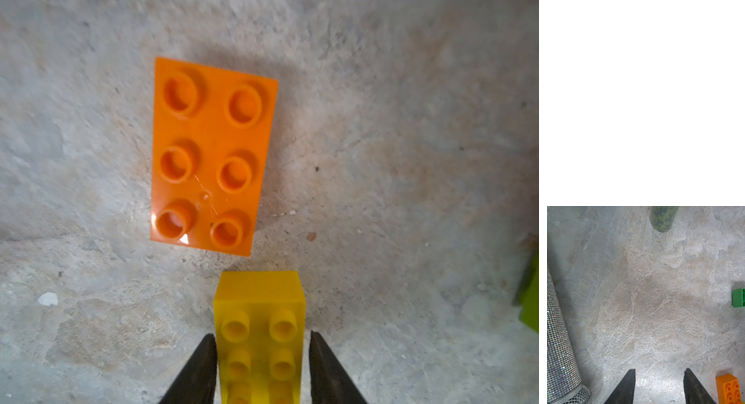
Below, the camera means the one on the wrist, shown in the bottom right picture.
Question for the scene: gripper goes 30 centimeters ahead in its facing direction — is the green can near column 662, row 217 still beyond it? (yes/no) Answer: No.
